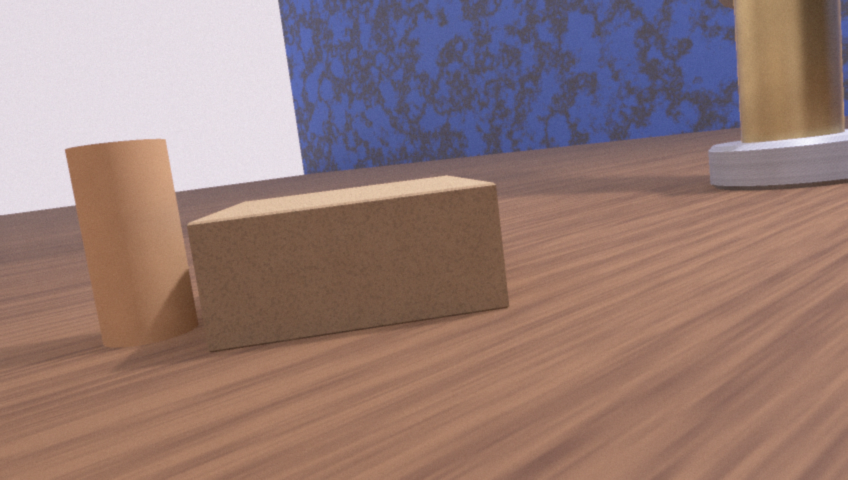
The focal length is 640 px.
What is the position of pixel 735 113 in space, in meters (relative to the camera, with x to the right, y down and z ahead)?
(1.240, -0.503, 2.552)

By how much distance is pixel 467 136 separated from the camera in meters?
3.728

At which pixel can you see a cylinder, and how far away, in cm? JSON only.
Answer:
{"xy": [132, 241], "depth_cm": 24.3}

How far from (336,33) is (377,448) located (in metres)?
4.699

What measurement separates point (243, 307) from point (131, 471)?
3.50 inches

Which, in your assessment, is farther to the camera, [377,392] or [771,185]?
[771,185]

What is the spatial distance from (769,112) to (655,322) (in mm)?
374

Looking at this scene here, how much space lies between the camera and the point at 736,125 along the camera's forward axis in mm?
2557

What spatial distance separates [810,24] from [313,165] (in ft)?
15.780

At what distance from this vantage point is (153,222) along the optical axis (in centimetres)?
24.7

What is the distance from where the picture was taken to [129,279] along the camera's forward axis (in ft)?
0.801

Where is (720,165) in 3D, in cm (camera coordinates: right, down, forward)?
(23.6, -5.9, 51.1)

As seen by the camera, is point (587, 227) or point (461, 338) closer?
point (461, 338)

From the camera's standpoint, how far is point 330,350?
8.24 inches

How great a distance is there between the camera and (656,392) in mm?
145

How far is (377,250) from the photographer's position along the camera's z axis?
0.741 ft

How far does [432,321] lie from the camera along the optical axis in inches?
9.02

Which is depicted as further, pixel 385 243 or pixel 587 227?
pixel 587 227
